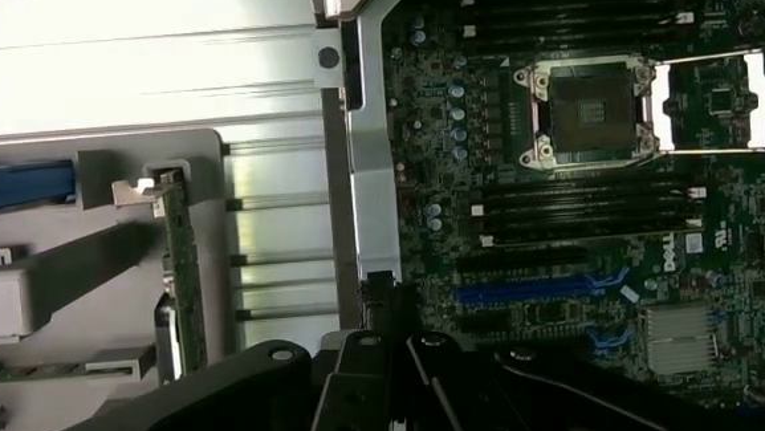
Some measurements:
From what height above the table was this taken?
The lens's height over the table is 36.9 cm.

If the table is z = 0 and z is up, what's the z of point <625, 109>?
Relative to the table, the height of point <625, 109> is 2.2 cm.

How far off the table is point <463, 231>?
Relative to the table, the height of point <463, 231> is 1.9 cm.

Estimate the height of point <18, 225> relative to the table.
Relative to the table, the height of point <18, 225> is 0.0 cm.

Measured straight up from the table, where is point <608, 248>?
Point <608, 248> is 2.0 cm above the table.

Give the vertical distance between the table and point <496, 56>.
Measured up from the table, point <496, 56> is at 2.0 cm.

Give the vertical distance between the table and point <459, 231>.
Measured up from the table, point <459, 231> is at 1.9 cm.

